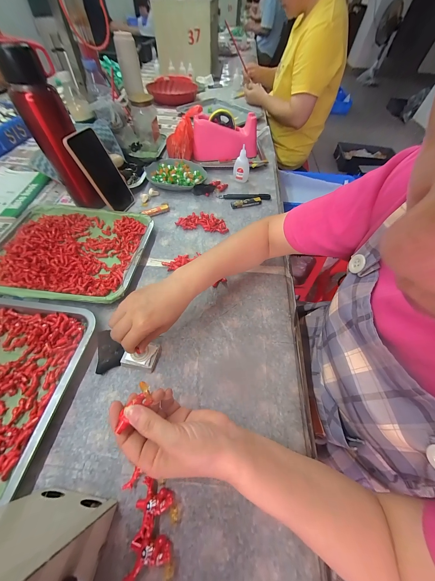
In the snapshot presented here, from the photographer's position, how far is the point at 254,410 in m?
0.284

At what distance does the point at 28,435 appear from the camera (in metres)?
0.251

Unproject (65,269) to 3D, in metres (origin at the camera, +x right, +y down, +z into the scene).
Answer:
(-0.294, -0.040, 0.391)

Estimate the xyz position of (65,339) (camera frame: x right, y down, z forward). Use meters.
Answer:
(-0.237, 0.077, 0.315)

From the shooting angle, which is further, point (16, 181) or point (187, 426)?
point (16, 181)

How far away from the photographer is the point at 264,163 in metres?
0.616

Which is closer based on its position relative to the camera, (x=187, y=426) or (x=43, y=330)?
(x=187, y=426)

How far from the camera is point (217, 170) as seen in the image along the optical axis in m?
0.608

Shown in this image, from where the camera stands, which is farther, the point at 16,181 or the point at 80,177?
the point at 16,181

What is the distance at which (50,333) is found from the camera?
12.57 inches

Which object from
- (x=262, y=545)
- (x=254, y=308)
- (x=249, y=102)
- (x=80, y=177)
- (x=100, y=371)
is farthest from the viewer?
(x=249, y=102)

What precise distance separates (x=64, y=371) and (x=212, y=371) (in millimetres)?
217

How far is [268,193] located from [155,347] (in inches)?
19.07

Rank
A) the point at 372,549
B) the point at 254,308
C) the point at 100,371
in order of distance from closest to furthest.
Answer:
1. the point at 372,549
2. the point at 100,371
3. the point at 254,308

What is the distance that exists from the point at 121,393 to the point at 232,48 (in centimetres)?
215.0

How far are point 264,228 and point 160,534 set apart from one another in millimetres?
420

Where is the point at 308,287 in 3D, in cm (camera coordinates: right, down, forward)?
(49.4, -1.4, 109.5)

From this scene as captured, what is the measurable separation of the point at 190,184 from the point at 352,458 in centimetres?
66.3

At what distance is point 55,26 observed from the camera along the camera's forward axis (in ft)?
1.703

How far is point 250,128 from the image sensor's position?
60.1 cm

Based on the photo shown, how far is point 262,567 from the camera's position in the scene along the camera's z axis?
20.6 centimetres

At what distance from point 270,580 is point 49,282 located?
501 mm

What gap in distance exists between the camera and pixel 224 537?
0.719ft
